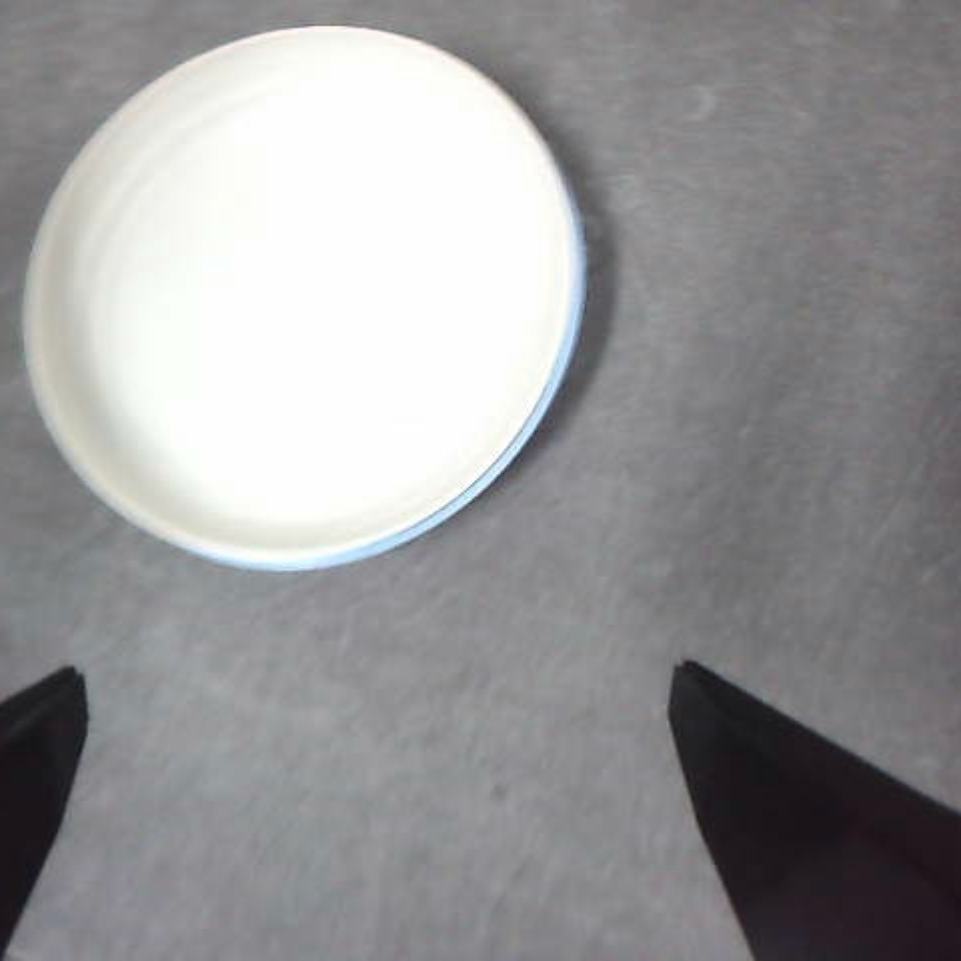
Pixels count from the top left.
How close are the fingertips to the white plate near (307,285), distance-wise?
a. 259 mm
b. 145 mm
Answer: a
